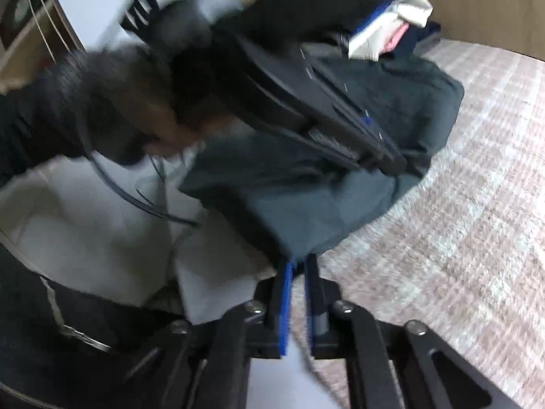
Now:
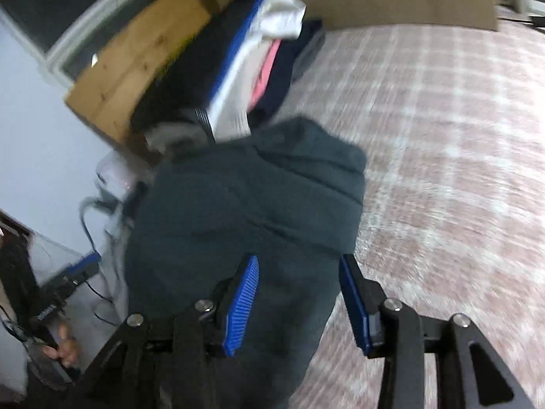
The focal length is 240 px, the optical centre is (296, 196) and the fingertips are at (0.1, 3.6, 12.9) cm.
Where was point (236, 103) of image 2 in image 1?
[372, 46]
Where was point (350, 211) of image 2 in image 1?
[447, 115]
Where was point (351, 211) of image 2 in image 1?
[448, 115]
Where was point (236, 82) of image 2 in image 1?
[375, 33]
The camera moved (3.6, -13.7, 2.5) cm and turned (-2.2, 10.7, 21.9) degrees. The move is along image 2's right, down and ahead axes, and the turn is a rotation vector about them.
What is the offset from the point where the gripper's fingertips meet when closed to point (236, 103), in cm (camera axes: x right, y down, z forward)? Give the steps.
In image 1: (372, 46)
Lens distortion: too large to triangulate
Depth ≈ 26.3 cm
Right of the camera ≈ -7.1 cm
Down from the camera ≈ -11.0 cm
Offset = (right, down, depth) − fingertips = (-7.1, -11.0, 26.3) − (0.1, 3.6, 12.9) = (-7.2, -14.6, 13.4) cm
Between the fingers? no
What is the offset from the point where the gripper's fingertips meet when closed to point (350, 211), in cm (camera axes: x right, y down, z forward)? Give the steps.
In image 1: (447, 115)
Lens distortion: too large to triangulate
Depth ≈ 17.1 cm
Right of the camera = (x − centre x) × depth ÷ focal length = (350 − 296) × 17.1 ÷ 240 = 3.8 cm
Down from the camera = (y − centre y) × depth ÷ focal length = (211 − 196) × 17.1 ÷ 240 = 1.1 cm
Offset = (right, down, depth) − fingertips = (3.8, 1.1, 17.1) − (0.1, 3.6, 12.9) = (3.7, -2.5, 4.2) cm
Between the fingers? no
